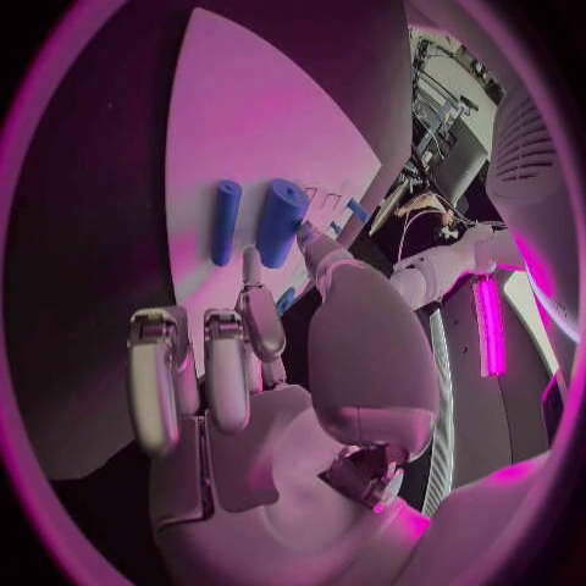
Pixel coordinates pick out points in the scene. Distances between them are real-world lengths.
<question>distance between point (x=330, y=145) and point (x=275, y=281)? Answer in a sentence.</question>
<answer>The estimated distance from point (x=275, y=281) to point (x=330, y=145) is 18.2cm.</answer>
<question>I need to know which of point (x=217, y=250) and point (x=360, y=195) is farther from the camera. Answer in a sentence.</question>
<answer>Looking at point (x=217, y=250) and point (x=360, y=195), the one further back is point (x=360, y=195).</answer>
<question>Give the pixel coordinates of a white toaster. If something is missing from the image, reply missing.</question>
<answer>missing</answer>
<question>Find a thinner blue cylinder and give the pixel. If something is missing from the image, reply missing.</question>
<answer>(x=225, y=220)</answer>
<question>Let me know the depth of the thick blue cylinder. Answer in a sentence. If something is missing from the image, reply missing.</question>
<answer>The picture puts the thick blue cylinder at a depth of 12.1cm.</answer>
